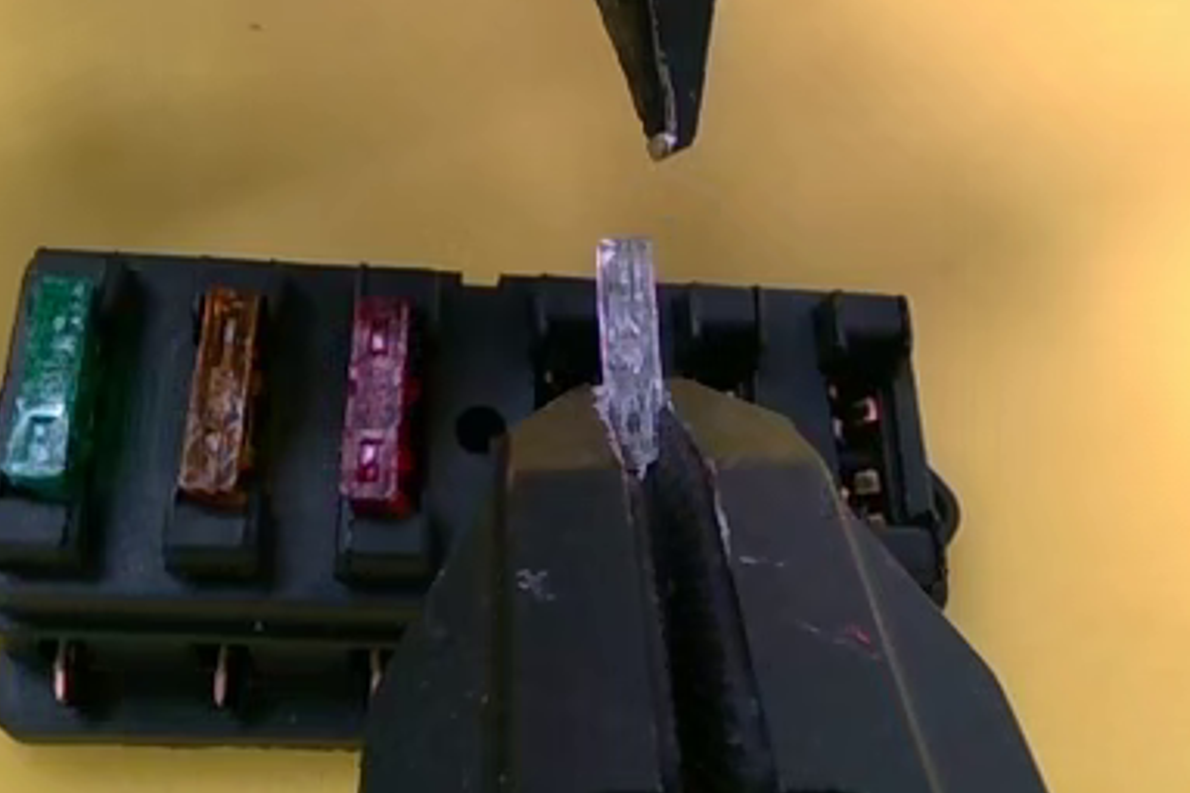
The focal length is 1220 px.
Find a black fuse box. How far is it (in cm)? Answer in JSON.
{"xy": [144, 607], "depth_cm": 11.7}
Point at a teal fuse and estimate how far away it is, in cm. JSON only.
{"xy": [41, 452], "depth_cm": 11.5}
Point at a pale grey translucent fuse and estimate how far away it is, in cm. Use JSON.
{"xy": [629, 290], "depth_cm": 10.2}
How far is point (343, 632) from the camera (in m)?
0.119
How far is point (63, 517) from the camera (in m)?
0.114
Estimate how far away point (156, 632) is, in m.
0.120
